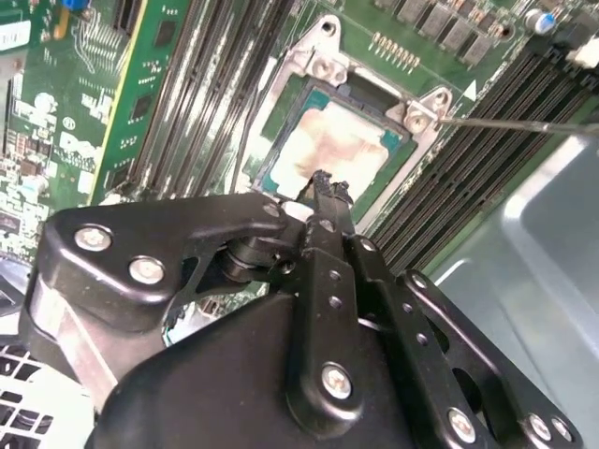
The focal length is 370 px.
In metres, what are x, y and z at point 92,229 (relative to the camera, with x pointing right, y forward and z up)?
(-0.039, 0.071, -0.001)

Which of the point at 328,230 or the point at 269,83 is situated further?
the point at 269,83

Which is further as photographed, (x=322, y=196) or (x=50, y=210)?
(x=50, y=210)

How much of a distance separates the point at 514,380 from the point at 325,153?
0.109m

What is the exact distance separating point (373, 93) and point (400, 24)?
0.027m

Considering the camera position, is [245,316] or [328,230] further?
[328,230]

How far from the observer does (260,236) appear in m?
0.105

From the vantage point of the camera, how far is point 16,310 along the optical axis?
209mm

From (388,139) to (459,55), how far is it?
42mm

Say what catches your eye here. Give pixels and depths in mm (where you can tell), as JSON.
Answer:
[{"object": "cpu", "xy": [342, 139], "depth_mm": 161}, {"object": "thin wire lever", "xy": [514, 123]}]

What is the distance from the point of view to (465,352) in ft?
0.328

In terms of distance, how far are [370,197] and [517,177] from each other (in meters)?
0.071

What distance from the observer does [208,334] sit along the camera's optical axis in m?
0.067

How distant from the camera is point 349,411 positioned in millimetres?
58

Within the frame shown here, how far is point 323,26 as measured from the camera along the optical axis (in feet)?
0.466

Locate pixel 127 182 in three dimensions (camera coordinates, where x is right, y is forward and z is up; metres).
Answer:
(-0.079, 0.172, 0.019)

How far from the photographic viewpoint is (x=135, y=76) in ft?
0.413

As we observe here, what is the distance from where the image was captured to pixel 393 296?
0.097m
